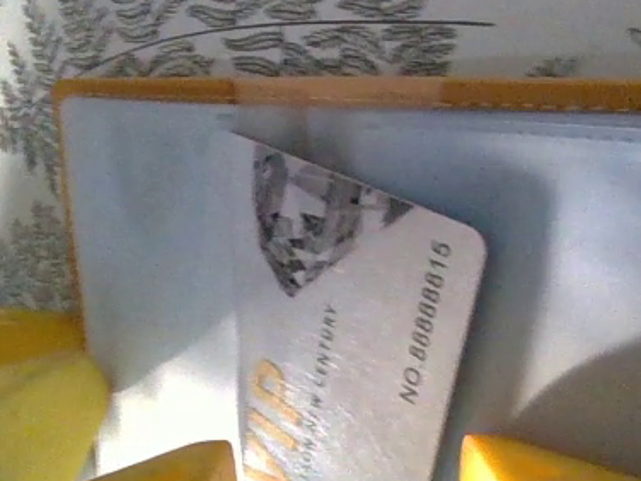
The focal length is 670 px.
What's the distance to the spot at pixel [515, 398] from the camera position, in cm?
approx. 9 cm
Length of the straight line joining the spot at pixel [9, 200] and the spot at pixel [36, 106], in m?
approx. 0.04 m
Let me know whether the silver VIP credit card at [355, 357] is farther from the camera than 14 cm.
no
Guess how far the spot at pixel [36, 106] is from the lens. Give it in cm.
approx. 18 cm
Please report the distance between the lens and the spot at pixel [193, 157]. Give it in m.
approx. 0.12 m
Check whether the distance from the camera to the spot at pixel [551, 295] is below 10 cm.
yes
